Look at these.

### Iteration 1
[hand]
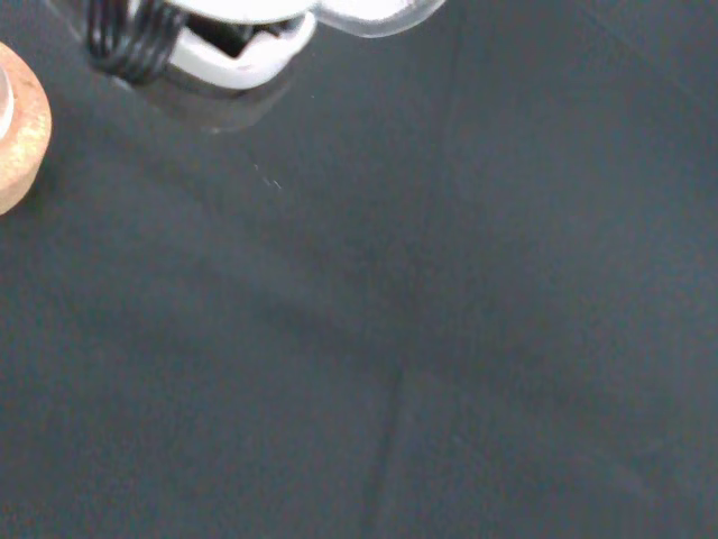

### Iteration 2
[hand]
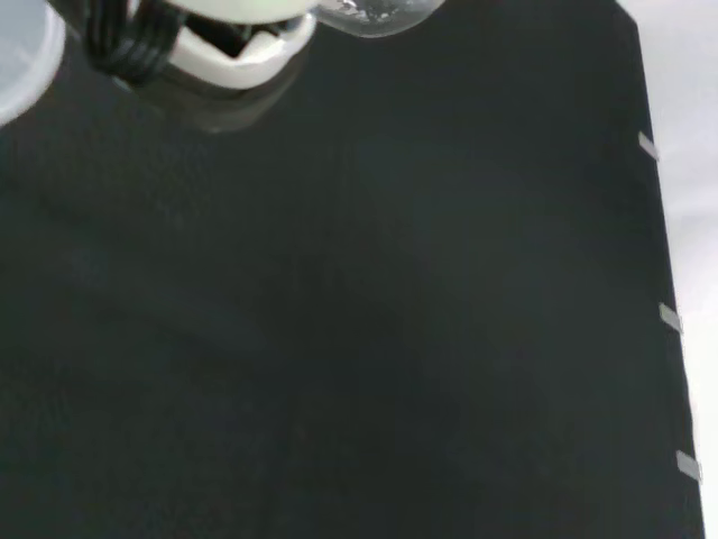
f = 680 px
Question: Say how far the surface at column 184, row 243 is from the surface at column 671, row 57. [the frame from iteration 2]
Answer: approximately 0.790m

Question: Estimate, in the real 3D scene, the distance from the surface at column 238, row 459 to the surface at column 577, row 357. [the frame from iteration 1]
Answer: approximately 0.250m

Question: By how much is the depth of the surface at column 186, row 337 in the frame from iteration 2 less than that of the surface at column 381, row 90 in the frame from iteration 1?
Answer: 0.075m

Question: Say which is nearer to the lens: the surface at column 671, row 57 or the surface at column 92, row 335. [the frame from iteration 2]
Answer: the surface at column 92, row 335

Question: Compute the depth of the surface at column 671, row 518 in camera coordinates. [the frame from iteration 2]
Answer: approximately 0.638m

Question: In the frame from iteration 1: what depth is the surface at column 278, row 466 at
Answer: approximately 0.309m

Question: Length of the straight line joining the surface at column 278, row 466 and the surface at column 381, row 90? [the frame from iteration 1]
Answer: approximately 0.248m

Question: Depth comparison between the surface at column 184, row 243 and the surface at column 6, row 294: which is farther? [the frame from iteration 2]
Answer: the surface at column 184, row 243

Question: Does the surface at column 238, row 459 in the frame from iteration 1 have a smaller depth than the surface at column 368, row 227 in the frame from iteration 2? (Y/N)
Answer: Y

